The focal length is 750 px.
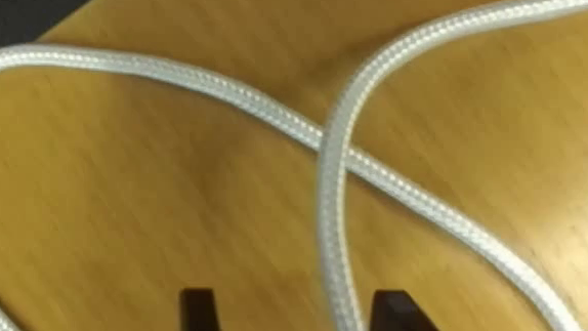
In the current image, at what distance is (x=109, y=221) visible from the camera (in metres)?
0.204

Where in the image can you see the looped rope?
(338, 261)

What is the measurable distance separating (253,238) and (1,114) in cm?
8.0

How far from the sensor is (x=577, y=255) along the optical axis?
0.197 m

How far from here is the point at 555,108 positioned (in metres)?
0.198

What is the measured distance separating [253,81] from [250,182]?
2.7cm

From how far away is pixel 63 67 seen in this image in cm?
20.4

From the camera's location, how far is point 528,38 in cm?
19.8

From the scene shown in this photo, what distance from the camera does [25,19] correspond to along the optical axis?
1230 millimetres

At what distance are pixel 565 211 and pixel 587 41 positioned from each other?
4.1 centimetres

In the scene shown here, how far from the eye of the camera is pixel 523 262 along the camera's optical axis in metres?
0.196

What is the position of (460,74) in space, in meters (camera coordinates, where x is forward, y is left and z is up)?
(0.199, -0.040, 0.022)

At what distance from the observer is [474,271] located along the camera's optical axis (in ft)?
0.652

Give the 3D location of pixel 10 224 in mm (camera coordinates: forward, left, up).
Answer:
(206, 81, -17)
